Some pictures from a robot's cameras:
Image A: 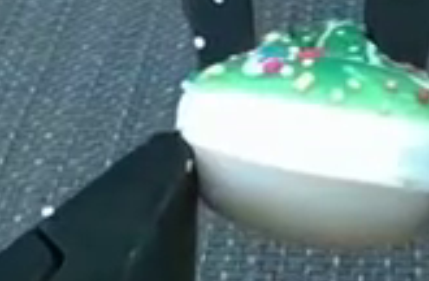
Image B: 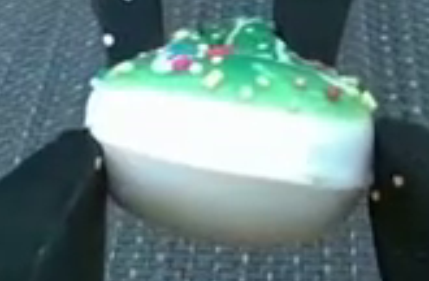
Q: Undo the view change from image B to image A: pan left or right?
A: right
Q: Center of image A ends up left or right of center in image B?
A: left
